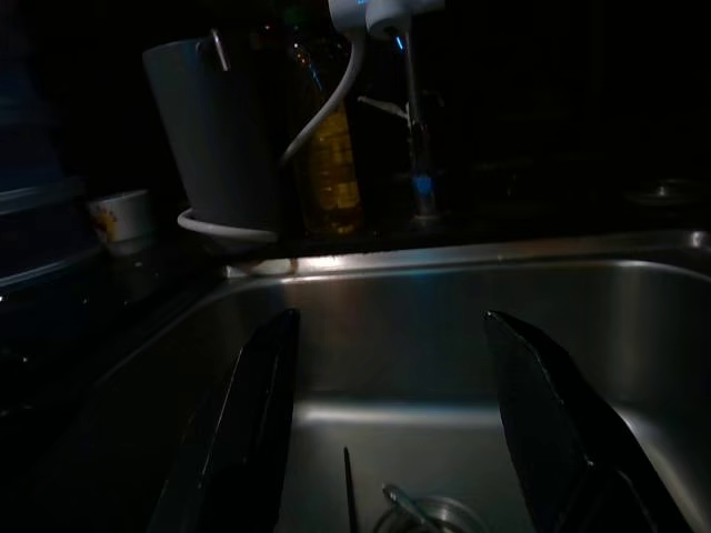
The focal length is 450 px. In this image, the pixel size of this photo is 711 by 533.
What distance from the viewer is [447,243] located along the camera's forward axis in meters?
0.478

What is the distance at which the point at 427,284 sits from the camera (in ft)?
1.546

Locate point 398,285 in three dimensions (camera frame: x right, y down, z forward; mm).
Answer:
(46, 32, 478)

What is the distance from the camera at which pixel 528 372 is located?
0.086 m

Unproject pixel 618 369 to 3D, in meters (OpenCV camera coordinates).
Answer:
(0.256, 0.111, 0.428)

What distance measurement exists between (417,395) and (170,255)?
35.8 cm

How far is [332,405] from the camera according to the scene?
53.5 cm

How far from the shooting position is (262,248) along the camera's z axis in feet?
1.753

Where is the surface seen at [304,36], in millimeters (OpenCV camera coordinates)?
(-56, -244, 493)

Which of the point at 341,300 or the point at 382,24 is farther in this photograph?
the point at 341,300

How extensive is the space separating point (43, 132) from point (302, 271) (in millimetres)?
387

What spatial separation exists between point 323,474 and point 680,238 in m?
0.427

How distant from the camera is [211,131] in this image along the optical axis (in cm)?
48.7

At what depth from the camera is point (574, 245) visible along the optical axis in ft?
1.444

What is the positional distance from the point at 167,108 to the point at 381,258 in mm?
290

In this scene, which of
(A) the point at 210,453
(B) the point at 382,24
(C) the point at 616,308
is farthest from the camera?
(C) the point at 616,308

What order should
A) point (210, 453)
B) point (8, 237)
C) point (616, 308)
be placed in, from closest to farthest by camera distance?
point (210, 453) → point (616, 308) → point (8, 237)

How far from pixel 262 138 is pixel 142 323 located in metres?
0.244

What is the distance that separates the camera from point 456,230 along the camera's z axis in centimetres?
48.0

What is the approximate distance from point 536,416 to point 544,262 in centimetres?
39.0

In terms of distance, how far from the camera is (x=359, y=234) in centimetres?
52.5

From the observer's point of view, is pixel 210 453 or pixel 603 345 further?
pixel 603 345
